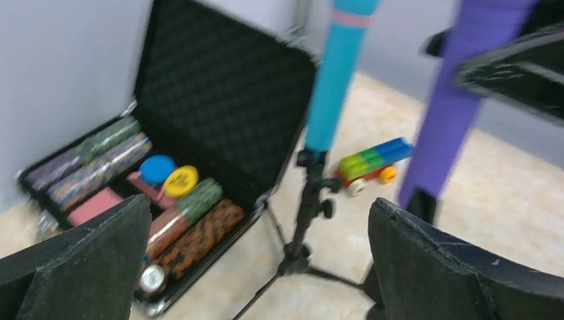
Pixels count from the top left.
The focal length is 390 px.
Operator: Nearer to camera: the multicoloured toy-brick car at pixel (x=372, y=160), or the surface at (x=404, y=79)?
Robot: The multicoloured toy-brick car at pixel (x=372, y=160) is closest.
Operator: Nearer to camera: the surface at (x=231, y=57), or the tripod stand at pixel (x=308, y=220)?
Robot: The tripod stand at pixel (x=308, y=220) is closest.
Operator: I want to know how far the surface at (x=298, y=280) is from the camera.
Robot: I'd estimate 51.1 centimetres.
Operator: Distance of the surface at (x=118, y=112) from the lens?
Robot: Its depth is about 65.1 centimetres.
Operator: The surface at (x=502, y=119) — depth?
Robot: 82.1 centimetres, roughly.
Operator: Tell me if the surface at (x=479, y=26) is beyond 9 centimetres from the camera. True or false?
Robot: True.
